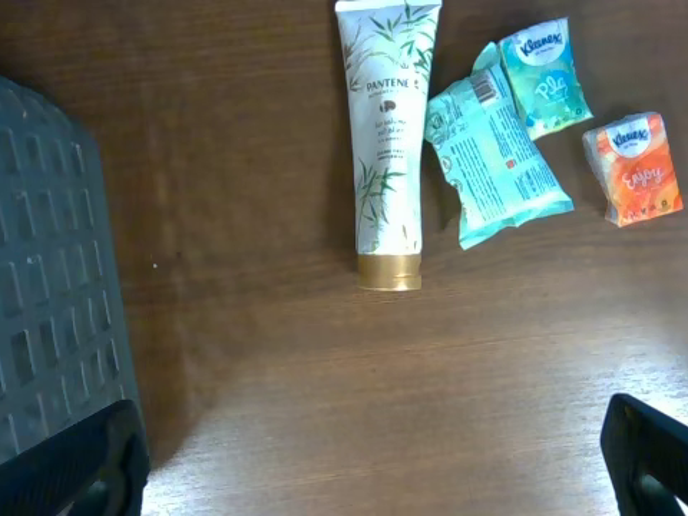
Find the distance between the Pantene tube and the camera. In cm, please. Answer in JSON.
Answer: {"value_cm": 32.1}
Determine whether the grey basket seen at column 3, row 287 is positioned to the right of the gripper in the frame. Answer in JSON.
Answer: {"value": false}
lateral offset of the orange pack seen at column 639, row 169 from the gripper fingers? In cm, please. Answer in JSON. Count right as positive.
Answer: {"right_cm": 19.3}
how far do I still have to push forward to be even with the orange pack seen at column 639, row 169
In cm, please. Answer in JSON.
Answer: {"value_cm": 26.2}
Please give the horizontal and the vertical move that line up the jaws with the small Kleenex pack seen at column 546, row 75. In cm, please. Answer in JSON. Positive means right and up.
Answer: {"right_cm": 11.9, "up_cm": 4.5}
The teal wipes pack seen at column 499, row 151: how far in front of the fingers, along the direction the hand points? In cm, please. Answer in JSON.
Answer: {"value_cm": 25.5}
